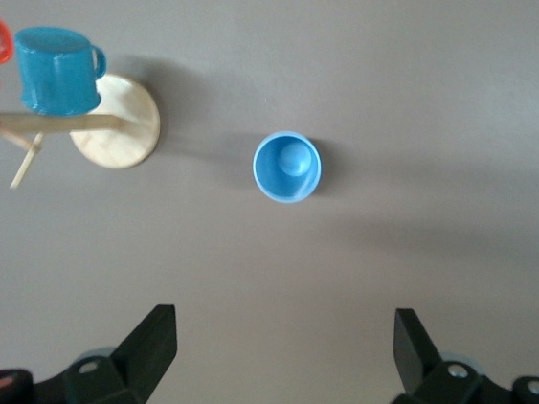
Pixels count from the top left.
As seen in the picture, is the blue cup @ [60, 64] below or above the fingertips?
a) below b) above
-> b)
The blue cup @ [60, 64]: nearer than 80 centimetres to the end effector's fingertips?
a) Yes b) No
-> a)
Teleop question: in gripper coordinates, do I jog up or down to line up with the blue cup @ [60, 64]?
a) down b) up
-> b)
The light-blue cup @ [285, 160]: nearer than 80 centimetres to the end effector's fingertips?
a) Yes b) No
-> a)
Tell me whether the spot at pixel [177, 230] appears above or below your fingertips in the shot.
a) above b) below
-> a)
